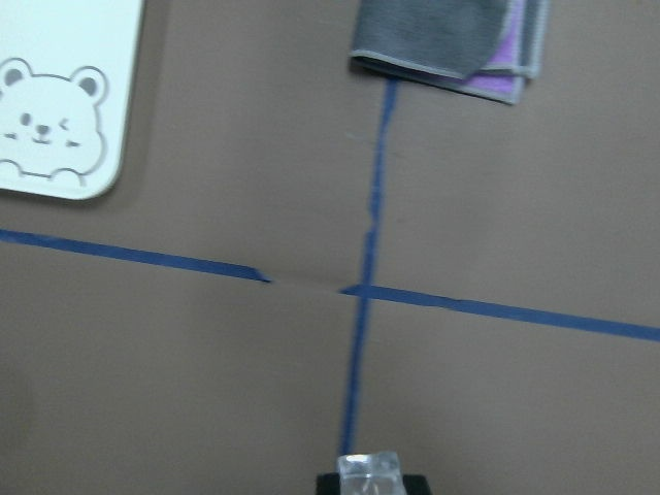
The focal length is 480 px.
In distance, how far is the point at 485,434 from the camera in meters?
0.356

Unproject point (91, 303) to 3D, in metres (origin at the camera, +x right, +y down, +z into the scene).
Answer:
(-0.196, 0.047, 0.389)

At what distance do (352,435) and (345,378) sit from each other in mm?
43

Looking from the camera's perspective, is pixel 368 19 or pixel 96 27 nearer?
pixel 368 19

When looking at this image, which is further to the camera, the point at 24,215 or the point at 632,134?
the point at 24,215

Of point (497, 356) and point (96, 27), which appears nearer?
point (497, 356)

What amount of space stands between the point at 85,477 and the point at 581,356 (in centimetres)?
39.9

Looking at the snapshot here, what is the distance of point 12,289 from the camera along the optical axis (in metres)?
0.396

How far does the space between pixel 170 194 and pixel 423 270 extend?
210 millimetres

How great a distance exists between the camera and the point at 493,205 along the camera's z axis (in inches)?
14.18

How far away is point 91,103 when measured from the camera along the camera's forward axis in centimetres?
39.2

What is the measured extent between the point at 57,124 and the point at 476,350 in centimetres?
38.3

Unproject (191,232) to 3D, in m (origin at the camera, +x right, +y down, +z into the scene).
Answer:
(-0.112, -0.011, 0.382)

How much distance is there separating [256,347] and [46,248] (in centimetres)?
19.3

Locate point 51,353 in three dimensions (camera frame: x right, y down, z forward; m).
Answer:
(-0.230, 0.088, 0.391)

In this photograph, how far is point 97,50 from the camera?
1.292 ft

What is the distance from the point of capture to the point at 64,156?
39.3 centimetres

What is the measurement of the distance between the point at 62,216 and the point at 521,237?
1.202 feet

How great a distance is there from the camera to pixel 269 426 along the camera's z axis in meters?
0.371

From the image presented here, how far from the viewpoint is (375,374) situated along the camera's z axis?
1.197 feet

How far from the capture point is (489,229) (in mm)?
360
